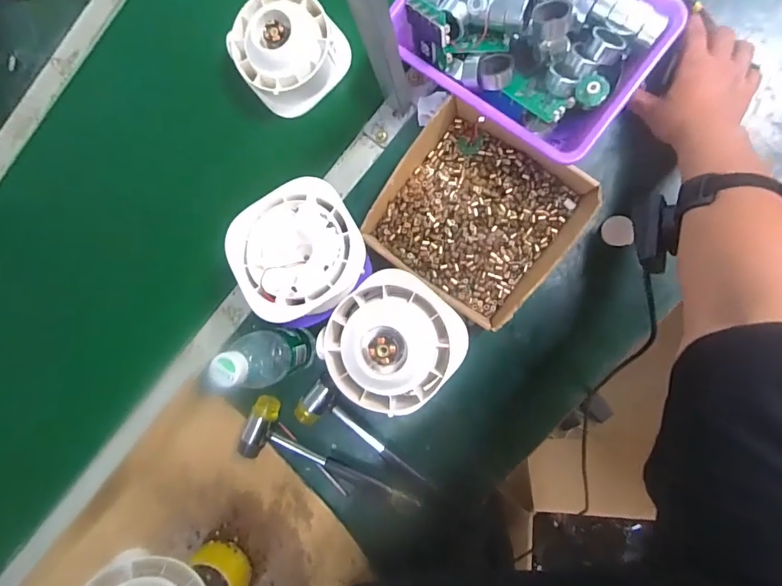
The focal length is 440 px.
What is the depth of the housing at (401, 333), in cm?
45.0
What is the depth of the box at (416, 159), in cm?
51.8
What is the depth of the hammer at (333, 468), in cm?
56.9
